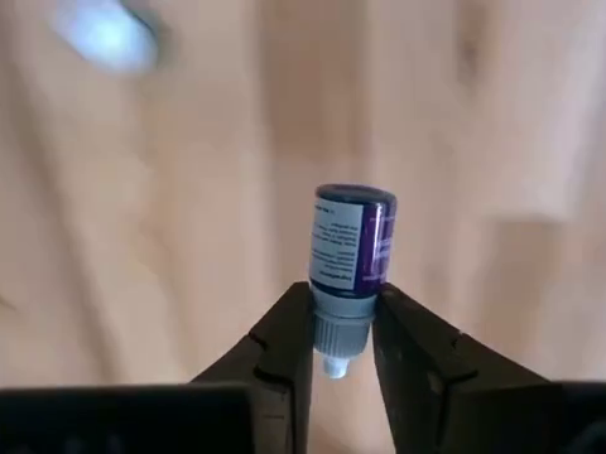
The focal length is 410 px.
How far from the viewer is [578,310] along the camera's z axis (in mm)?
202

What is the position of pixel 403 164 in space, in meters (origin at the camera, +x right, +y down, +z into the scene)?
(0.042, -0.026, 0.171)

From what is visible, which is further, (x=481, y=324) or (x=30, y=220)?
(x=481, y=324)

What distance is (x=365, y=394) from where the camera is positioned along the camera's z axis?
22.9cm

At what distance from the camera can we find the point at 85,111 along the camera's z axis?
0.535 ft

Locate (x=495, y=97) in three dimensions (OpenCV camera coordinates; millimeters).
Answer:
(75, -50, 158)

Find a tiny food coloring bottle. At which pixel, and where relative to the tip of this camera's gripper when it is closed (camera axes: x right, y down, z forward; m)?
(351, 242), offset (0.000, -0.015, -0.016)

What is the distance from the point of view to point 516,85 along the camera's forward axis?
0.156 metres

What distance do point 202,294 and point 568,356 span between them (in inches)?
7.66

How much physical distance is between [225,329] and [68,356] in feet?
0.291

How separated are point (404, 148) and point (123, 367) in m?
0.186

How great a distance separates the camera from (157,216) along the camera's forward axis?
0.600 feet

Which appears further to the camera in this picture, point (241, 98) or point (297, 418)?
point (241, 98)

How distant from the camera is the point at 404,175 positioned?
0.173m

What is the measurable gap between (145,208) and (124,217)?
11 mm

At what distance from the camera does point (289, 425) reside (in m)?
0.061

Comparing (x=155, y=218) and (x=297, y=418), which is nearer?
(x=297, y=418)

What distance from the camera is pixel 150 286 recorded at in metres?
0.199
